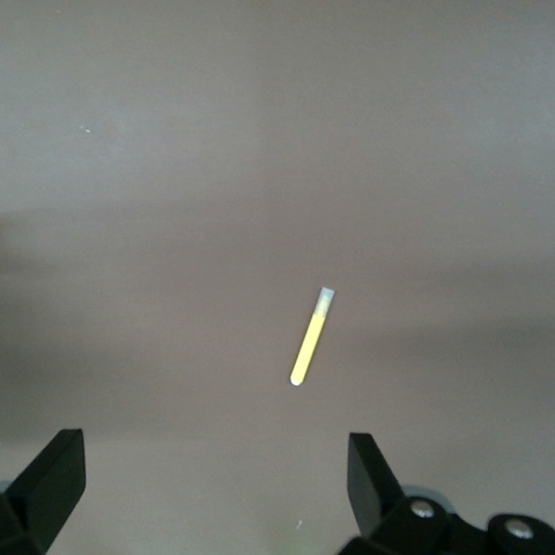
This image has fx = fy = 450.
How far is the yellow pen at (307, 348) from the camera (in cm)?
59.1
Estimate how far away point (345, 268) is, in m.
0.55
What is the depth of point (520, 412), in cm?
55.6
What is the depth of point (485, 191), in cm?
50.9
